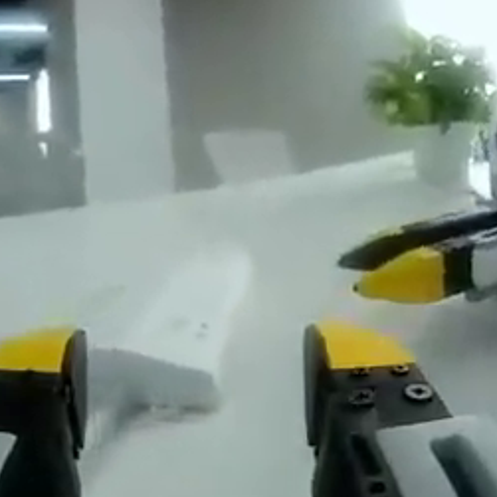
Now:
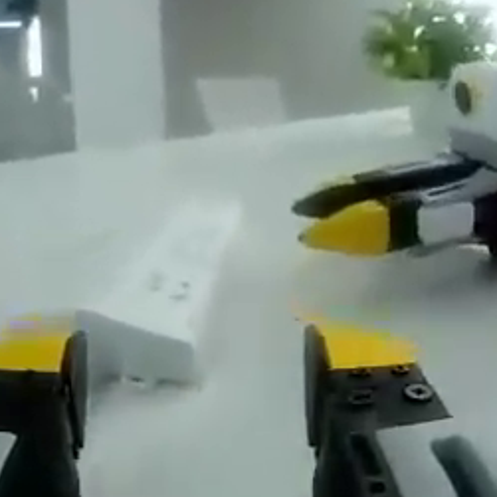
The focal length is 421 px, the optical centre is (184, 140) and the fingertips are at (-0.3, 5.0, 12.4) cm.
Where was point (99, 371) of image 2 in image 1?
[125, 401]
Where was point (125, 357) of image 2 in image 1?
[152, 387]
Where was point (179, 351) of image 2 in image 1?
[200, 380]
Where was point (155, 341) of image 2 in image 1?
[178, 372]
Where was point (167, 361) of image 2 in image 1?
[190, 389]
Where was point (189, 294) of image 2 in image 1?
[208, 333]
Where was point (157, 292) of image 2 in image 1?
[179, 331]
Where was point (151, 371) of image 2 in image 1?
[176, 399]
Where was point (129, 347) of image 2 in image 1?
[155, 378]
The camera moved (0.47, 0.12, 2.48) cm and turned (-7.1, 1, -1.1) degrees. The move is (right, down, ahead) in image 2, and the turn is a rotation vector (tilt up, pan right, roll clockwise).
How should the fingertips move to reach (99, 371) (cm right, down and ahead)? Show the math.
Same point in image 1: (125, 401)
Lens distortion: too large to triangulate
Depth by eye ≈ 16.5 cm
Right of the camera ≈ -3.8 cm
Down from the camera ≈ 10.3 cm
From the fingertips = (right, down, depth) - fingertips = (-3.8, 10.3, 16.5) - (-0.3, 5.0, 12.4) = (-3.5, 5.3, 4.1) cm
Between the fingers? no
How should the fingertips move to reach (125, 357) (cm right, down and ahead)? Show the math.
Same point in image 1: (152, 387)
Lens distortion: too large to triangulate
Depth by eye ≈ 16.5 cm
Right of the camera ≈ -2.6 cm
Down from the camera ≈ 9.5 cm
From the fingertips = (right, down, depth) - fingertips = (-2.6, 9.5, 16.5) - (-0.3, 5.0, 12.4) = (-2.3, 4.5, 4.1) cm
Between the fingers? no
